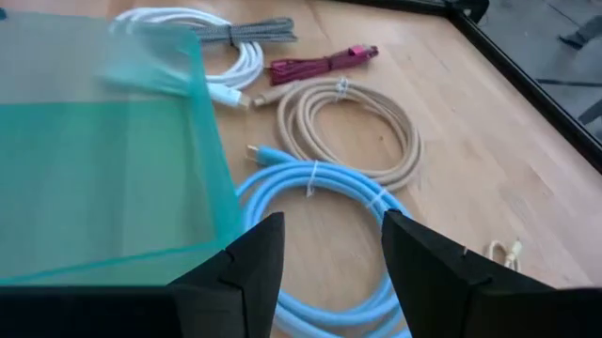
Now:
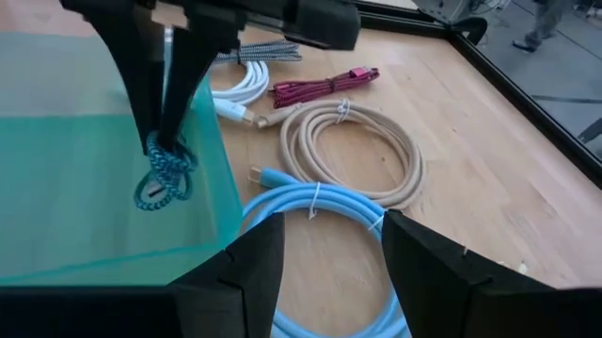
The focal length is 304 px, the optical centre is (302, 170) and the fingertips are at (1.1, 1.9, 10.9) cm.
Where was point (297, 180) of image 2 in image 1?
[294, 158]
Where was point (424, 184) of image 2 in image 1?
[422, 163]
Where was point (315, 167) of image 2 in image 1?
[313, 145]
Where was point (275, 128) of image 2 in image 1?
[272, 106]
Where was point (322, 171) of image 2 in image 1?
[319, 149]
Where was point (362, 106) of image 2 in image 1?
[361, 85]
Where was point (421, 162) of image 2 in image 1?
[420, 142]
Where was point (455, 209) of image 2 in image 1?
[452, 189]
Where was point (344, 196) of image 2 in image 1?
[342, 175]
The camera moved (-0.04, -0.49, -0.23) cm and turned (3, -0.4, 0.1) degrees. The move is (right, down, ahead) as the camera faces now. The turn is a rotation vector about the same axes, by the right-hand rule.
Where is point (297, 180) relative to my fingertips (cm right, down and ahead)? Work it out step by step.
Match in image 1: (294, 158)
Lens distortion: small
Without the rotation = (294, 158) rotated by (-3, 0.4, -0.1) degrees = (296, 174)
Disparity in y = 174 - 180 = -6 px, too small to triangulate
Estimated depth ≈ 24.6 cm
Right of the camera = (x - centre x) · depth / focal length = (297 - 302) · 24.6 / 304 = -0.4 cm
Down from the camera = (y - centre y) · depth / focal length = (180 - 170) · 24.6 / 304 = 0.8 cm
From the fingertips = (right, down, depth) - fingertips = (-0.4, 0.8, 24.6) - (1.1, 1.9, 10.9) = (-1.5, -1.1, 13.7) cm
Between the fingers? no
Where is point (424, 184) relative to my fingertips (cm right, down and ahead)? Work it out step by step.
Match in image 1: (422, 163)
Lens distortion: small
Without the rotation = (422, 163) rotated by (-3, 0.4, -0.1) degrees = (424, 179)
Disparity in y = 179 - 184 = -5 px, too small to triangulate
Estimated depth ≈ 31.2 cm
Right of the camera = (x - centre x) · depth / focal length = (424 - 302) · 31.2 / 304 = 12.5 cm
Down from the camera = (y - centre y) · depth / focal length = (184 - 170) · 31.2 / 304 = 1.4 cm
From the fingertips = (right, down, depth) - fingertips = (12.5, 1.4, 31.2) - (1.1, 1.9, 10.9) = (11.4, -0.5, 20.3) cm
Between the fingers? no
